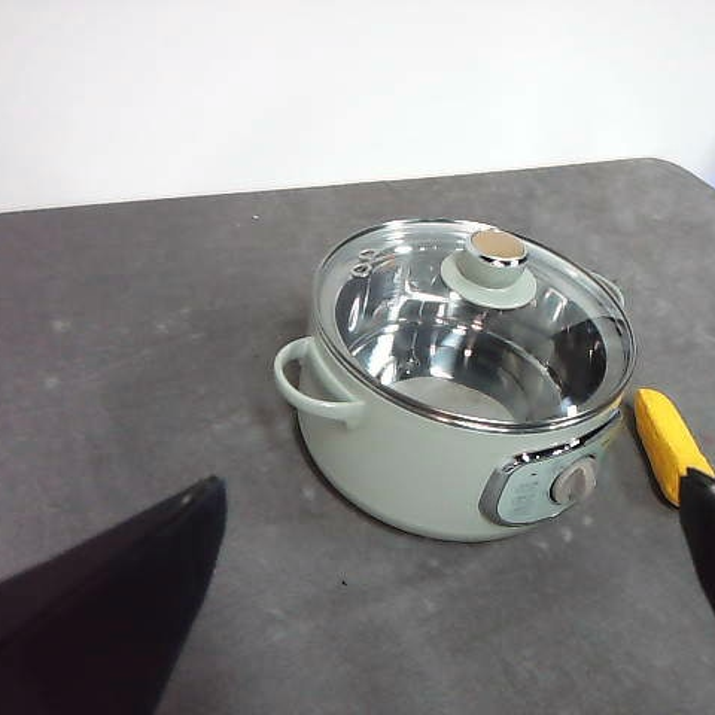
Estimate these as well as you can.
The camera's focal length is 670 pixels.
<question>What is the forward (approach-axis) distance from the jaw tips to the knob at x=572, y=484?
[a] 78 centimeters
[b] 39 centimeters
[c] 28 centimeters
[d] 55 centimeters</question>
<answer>c</answer>
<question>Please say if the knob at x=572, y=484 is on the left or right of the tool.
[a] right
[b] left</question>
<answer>a</answer>
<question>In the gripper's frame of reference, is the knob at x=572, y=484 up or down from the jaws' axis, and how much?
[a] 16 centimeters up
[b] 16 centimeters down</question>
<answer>b</answer>
